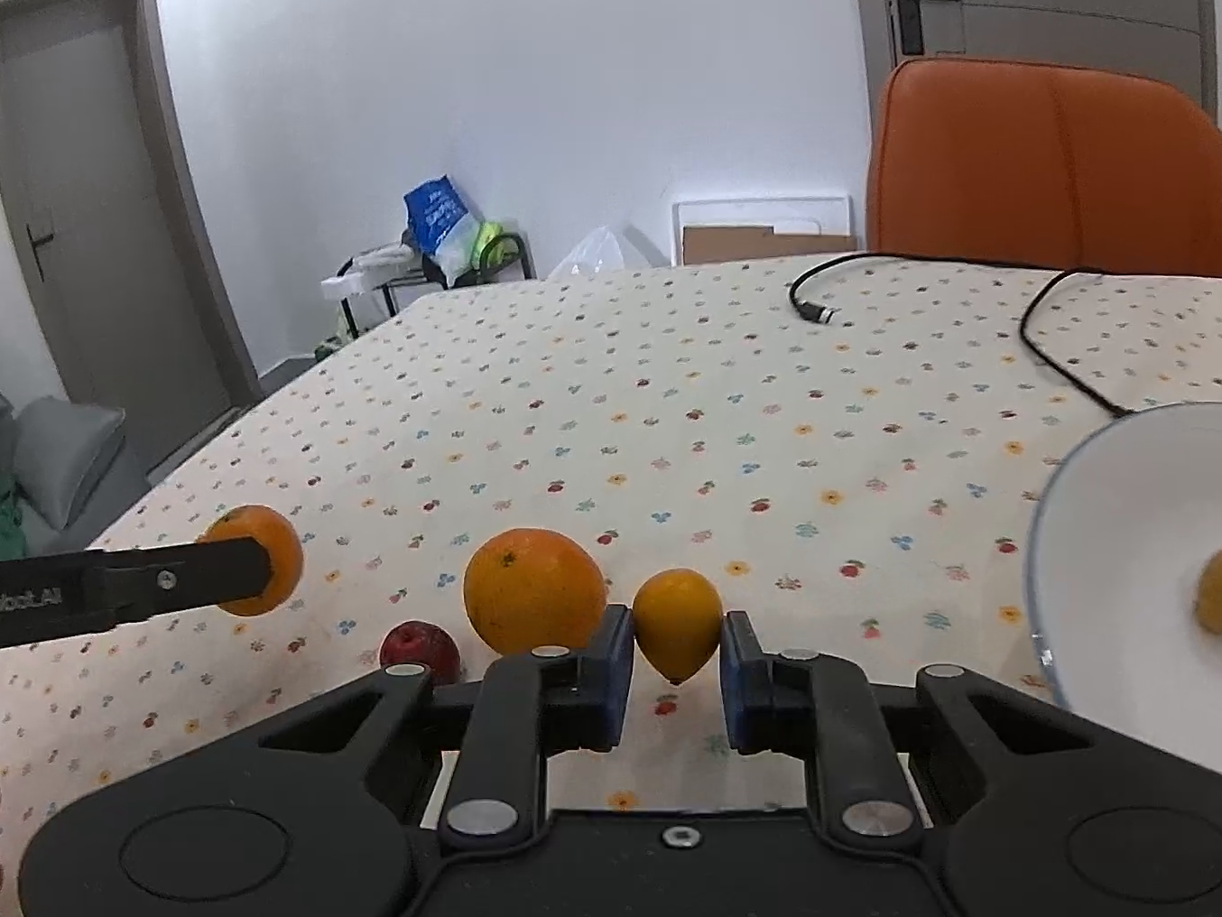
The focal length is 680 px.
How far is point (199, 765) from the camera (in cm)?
5.4
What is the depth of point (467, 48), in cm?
161.5
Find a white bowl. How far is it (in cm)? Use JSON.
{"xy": [1115, 517], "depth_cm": 17.6}
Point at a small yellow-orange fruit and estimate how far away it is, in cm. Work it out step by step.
Pixel: (677, 621)
Edges: (644, 654), (713, 585)
Apparent size = sqrt((713 - 644)**2 + (654 - 585)**2) = 98 px
True size ~ 2.0 cm
Depth = focal length * true size / apparent size = 680 * 2.0 / 98 = 13.9 cm
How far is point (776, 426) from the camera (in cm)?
29.5
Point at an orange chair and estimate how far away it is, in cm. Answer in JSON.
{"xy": [1069, 174], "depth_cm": 52.8}
